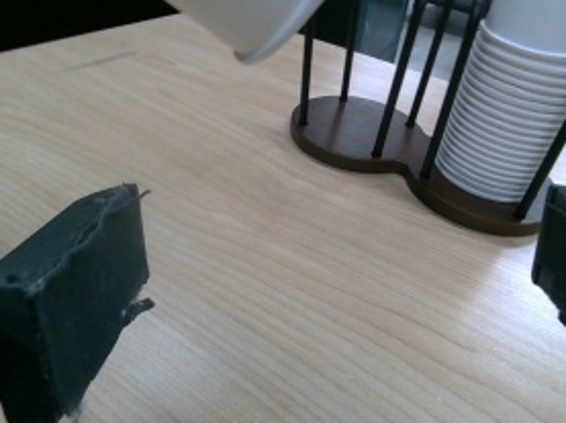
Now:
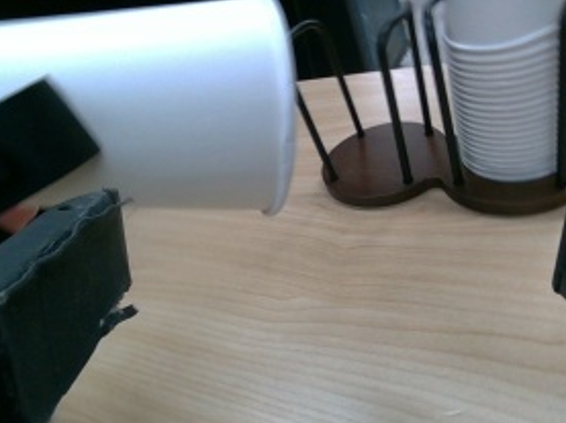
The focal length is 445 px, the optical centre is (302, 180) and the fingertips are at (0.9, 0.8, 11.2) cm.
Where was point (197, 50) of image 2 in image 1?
out of view
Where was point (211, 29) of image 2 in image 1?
out of view
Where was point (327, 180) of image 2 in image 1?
[295, 123]
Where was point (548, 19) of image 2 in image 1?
out of view
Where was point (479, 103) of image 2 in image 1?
[484, 102]
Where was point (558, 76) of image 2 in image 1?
out of view
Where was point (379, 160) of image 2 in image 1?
[352, 127]
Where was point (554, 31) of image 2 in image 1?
out of view
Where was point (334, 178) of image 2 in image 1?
[303, 123]
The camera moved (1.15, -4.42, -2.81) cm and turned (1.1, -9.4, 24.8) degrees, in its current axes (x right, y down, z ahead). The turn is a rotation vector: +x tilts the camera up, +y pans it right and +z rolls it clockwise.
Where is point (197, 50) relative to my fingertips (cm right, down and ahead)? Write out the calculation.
Same point in image 1: out of view, so can't triangulate
Estimated depth ≈ 12.4 cm
Right of the camera = (x − centre x) × depth ÷ focal length = (197 − 302) × 12.4 ÷ 445 = -2.9 cm
Down from the camera = (y − centre y) × depth ÷ focal length = (50 − 180) × 12.4 ÷ 445 = -3.6 cm
From the fingertips = (right, down, depth) − fingertips = (-2.9, -3.6, 12.4) − (0.9, 0.8, 11.2) = (-3.8, -4.4, 1.2) cm
If I closed now, would that point be between the fingertips? no
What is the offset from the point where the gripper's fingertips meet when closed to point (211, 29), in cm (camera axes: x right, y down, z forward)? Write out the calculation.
Same point in image 1: out of view, so can't triangulate
Estimated depth ≈ 12.7 cm
Right of the camera = (x − centre x) × depth ÷ focal length = (211 − 302) × 12.7 ÷ 445 = -2.6 cm
Down from the camera = (y − centre y) × depth ÷ focal length = (29 − 180) × 12.7 ÷ 445 = -4.3 cm
From the fingertips = (right, down, depth) − fingertips = (-2.6, -4.3, 12.7) − (0.9, 0.8, 11.2) = (-3.5, -5.1, 1.5) cm
If I closed now, would that point be between the fingertips? no
